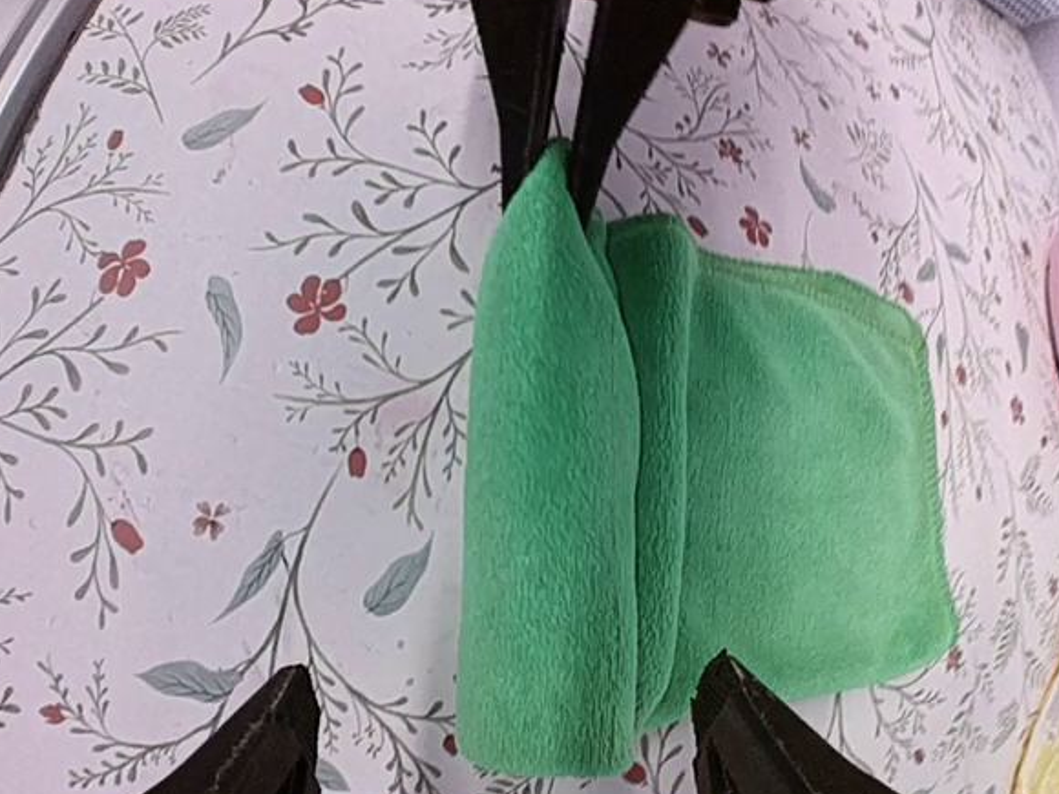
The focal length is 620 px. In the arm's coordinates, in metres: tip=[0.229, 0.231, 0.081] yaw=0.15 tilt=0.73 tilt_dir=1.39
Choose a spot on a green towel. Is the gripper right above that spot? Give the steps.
Green towel: at (702, 477)
Where the gripper would land: (460, 653)
Gap right in the picture ≈ 0.081 m
Gap up in the picture ≈ 0.040 m
Picture right, in the arm's axes = (cos(yaw), sin(yaw)) = (cos(0.15), sin(0.15)) = (0.989, 0.149)
Picture up, in the arm's axes = (-sin(yaw), cos(yaw)) = (-0.149, 0.989)
Move = gap right * picture right + gap up * picture up = 0.081 * (0.989, 0.149) + 0.040 * (-0.149, 0.989) = (0.074, 0.052) m
Goal = tip + move = (0.229, 0.231) + (0.074, 0.052) = (0.303, 0.283) m
Distance to move = sqrt(0.074^2 + 0.052^2) = 0.090 m
Lined up (within 0.02 m)? 0.090 >= 0.02, so no
